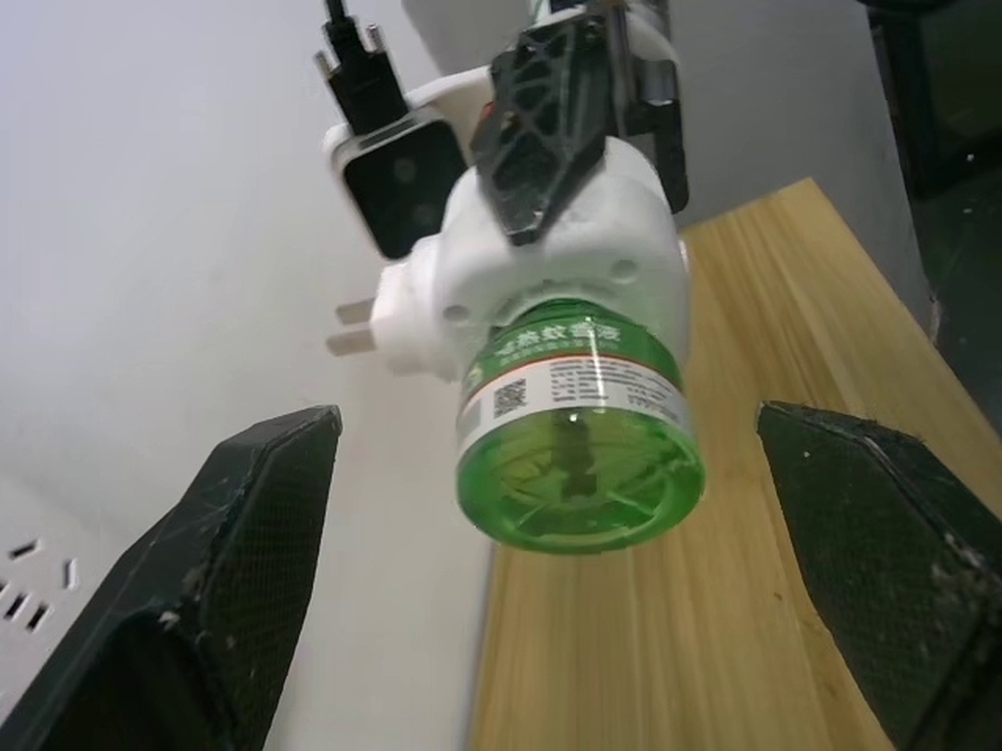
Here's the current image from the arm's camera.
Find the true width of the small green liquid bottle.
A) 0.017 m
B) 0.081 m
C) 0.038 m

C) 0.038 m

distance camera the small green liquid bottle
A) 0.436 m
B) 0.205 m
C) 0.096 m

C) 0.096 m

